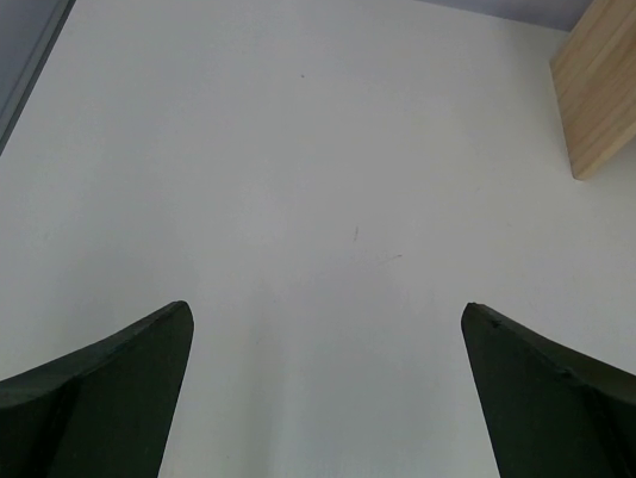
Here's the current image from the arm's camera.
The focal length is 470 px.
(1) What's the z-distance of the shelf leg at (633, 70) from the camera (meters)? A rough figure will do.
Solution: 0.46
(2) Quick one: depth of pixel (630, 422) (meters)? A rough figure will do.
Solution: 0.06
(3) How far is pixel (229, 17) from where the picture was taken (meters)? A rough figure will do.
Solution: 0.57
